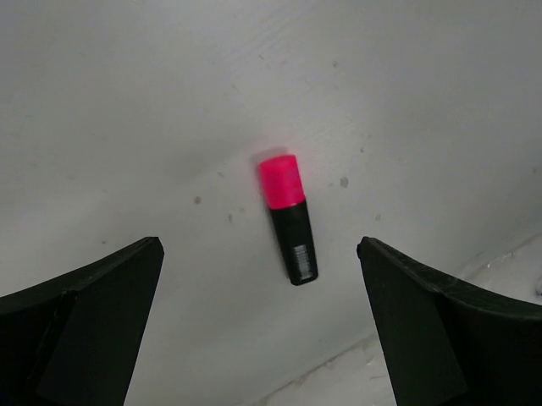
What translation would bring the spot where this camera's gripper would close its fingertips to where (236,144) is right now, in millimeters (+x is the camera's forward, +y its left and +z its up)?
(70, 18, 58)

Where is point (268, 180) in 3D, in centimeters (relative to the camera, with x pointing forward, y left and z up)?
(22.4, 0.4, 1.8)

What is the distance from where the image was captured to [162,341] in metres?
0.27

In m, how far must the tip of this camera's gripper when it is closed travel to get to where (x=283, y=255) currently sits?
0.11

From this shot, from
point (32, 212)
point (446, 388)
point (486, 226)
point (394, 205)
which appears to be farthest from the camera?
point (486, 226)

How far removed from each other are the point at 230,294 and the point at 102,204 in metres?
0.12

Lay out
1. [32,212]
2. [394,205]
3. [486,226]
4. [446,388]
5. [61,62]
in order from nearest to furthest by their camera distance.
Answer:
1. [446,388]
2. [61,62]
3. [32,212]
4. [394,205]
5. [486,226]

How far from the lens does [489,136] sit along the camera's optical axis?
0.854 feet

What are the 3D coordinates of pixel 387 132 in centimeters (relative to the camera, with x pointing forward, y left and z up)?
(24.0, -8.3, 5.5)

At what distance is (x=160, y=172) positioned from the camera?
21.6cm

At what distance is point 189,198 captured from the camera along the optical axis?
0.23 metres

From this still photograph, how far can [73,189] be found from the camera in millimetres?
208

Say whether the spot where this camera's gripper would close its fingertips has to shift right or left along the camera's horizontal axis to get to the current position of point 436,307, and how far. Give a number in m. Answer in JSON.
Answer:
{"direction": "right", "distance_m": 0.046}

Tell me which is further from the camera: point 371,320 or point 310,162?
point 371,320

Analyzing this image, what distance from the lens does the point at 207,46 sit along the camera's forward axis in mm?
193

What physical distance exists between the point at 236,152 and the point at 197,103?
0.04 m

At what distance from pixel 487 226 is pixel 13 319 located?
1.108ft

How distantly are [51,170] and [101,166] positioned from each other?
29mm

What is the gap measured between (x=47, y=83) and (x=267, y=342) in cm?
25.1

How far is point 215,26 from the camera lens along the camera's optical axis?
0.19 meters

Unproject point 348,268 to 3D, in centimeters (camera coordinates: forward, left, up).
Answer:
(28.1, -6.4, -5.2)

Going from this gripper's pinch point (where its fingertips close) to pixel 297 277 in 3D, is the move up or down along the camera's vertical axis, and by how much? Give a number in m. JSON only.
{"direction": "down", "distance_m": 0.038}

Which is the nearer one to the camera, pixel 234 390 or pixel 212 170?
pixel 212 170

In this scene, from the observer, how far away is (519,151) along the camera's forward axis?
0.27 m

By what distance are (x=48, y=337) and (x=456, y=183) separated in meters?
0.29

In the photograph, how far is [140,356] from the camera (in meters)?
0.27

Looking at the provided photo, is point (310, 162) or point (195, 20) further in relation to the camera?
point (310, 162)
